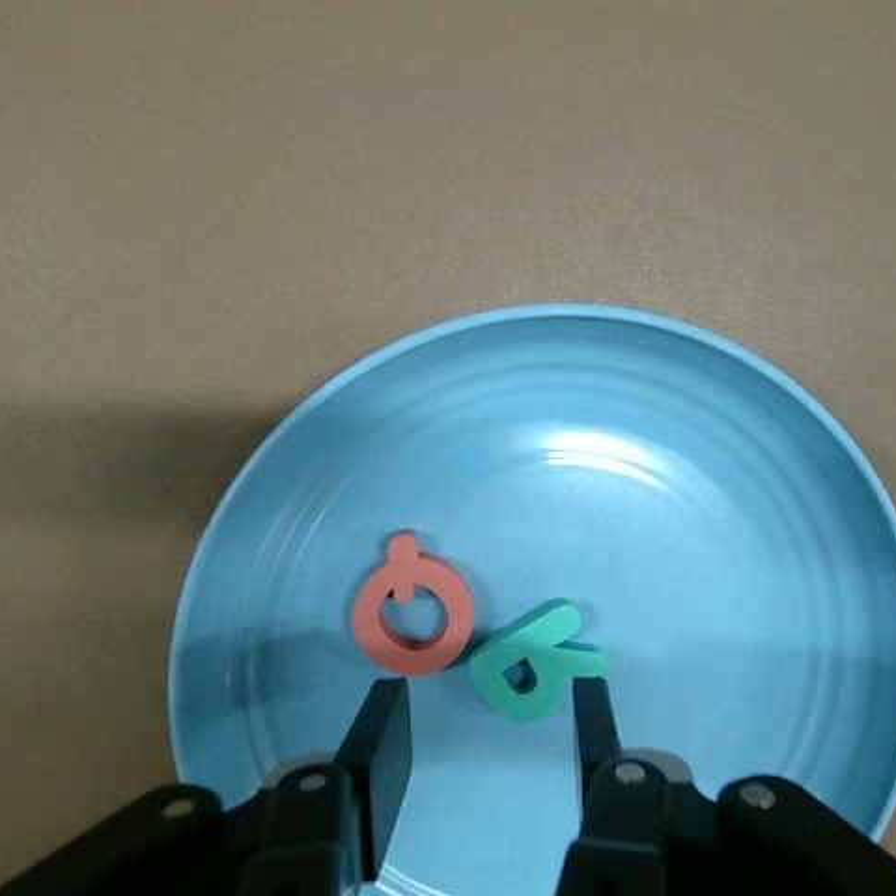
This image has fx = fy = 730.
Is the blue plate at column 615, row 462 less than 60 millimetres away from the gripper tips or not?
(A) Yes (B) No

B

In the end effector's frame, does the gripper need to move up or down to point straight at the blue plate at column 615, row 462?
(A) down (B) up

B

